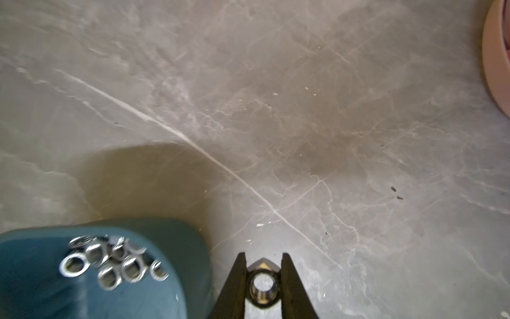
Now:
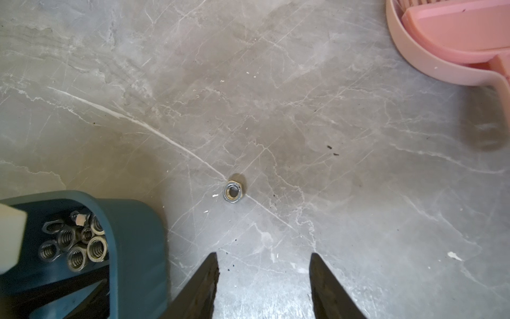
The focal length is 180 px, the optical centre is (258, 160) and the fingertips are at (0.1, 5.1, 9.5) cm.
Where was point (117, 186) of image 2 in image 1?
[147, 200]
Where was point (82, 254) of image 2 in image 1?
[115, 272]
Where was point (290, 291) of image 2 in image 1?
out of view
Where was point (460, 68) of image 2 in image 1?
out of view
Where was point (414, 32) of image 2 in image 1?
out of view
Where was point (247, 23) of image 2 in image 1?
[311, 24]
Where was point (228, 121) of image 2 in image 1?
[279, 143]
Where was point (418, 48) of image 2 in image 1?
out of view
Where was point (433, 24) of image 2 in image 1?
out of view
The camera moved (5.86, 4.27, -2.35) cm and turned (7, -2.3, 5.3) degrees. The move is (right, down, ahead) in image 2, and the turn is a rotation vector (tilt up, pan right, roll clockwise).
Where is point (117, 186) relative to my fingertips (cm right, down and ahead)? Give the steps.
In image 1: (147, 200)
Lens distortion: small
Corrected for the turn = (147, 200) rotated by (-7, 2.3, -5.3) degrees = (158, 233)
Parallax in y = 233 - 186 = 47 px
Pixels from centre = 233 - 160 = 73 px
Depth = (focal length * move down - pixels from centre * move ahead) / parallax = (180 * 4.27 - 73 * (-2.35)) / 47 = (768.6 - (-171.55)) / 47 = 940.15 / 47 = 20.0 cm
Right of the camera: about -15.7 cm
Down from the camera: about 2.7 cm
Offset = (right, down, depth) - fingertips = (-15.7, 2.7, 20.0) - (0.1, 5.1, 9.5) = (-15.8, -2.4, 10.5) cm
Between the fingers? no
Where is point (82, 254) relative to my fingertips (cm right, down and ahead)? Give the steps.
In image 1: (115, 272)
Lens distortion: small
Corrected for the turn = (115, 272) rotated by (-7, 2.3, -5.3) degrees = (126, 315)
Parallax in y = 315 - 254 = 61 px
Pixels from centre = 315 - 160 = 155 px
Depth = (focal length * move down - pixels from centre * move ahead) / parallax = (180 * 4.27 - 155 * (-2.35)) / 61 = (768.6 - (-364.25)) / 61 = 1132.85 / 61 = 18.6 cm
Right of the camera: about -18.3 cm
Down from the camera: about 9.0 cm
Offset = (right, down, depth) - fingertips = (-18.3, 9.0, 18.6) - (0.1, 5.1, 9.5) = (-18.4, 3.9, 9.1) cm
Between the fingers? no
